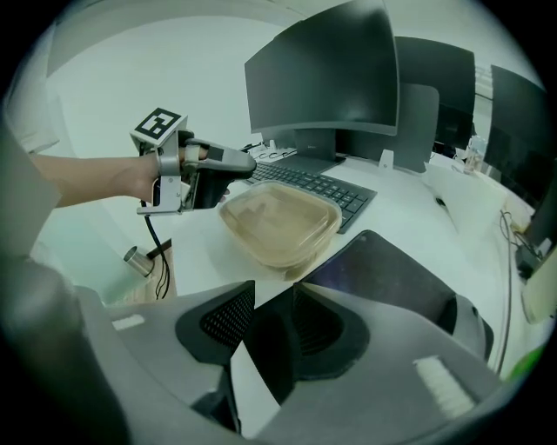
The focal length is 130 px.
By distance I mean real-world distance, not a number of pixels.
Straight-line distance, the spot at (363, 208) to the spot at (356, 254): 0.085 m.
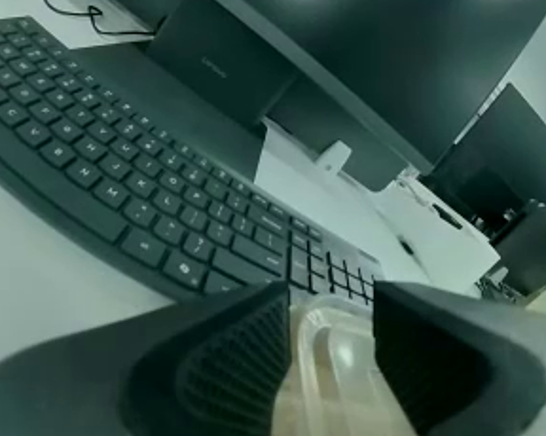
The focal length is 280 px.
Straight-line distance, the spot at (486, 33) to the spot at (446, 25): 0.056 m.
